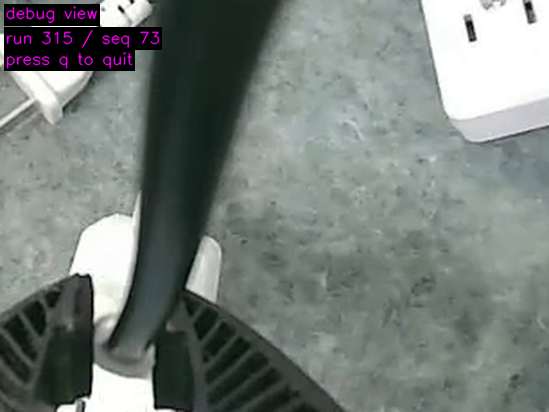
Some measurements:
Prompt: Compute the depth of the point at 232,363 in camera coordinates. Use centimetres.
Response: around 11.1 centimeters

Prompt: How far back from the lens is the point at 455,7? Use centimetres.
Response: around 18.5 centimeters

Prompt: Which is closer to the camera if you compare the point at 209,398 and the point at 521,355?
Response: the point at 209,398

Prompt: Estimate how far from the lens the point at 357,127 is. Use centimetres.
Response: around 19.7 centimeters

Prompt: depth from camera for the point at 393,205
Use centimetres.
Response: around 19.3 centimeters

